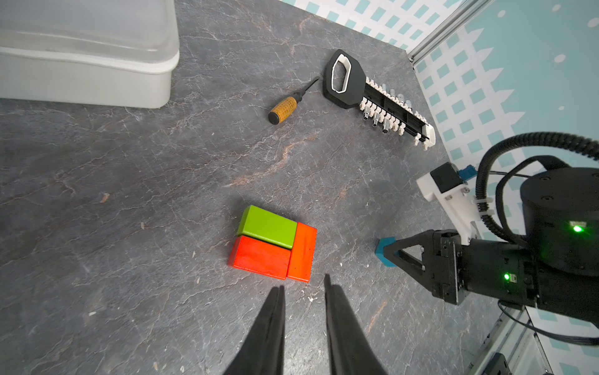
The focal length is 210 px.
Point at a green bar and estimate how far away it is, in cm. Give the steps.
Pixel: (263, 225)
Edge pixels: (241, 219), (295, 233)
Size in the image = sqrt((295 - 241)^2 + (233 - 219)^2) = 56 px
Actual size: about 6.3 cm
Depth = focal length * actual size / size in the image = 210 * 6.3 / 56 = 23.6 cm
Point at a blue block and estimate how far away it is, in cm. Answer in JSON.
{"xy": [387, 262], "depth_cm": 33.7}
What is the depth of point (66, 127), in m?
0.193
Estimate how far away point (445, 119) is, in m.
0.657
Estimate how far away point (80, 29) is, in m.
0.144
